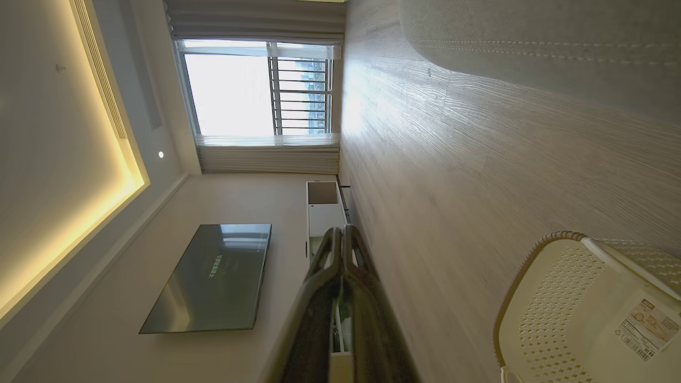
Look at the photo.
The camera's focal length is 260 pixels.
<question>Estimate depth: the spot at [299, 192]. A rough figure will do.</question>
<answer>Approximately 328 centimetres.</answer>
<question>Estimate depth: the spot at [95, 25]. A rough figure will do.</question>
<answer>Approximately 235 centimetres.</answer>
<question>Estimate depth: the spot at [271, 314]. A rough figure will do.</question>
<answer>Approximately 186 centimetres.</answer>
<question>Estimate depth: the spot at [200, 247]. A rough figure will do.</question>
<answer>Approximately 236 centimetres.</answer>
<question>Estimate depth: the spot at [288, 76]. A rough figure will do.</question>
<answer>Approximately 342 centimetres.</answer>
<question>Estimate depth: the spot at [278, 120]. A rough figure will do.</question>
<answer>Approximately 366 centimetres.</answer>
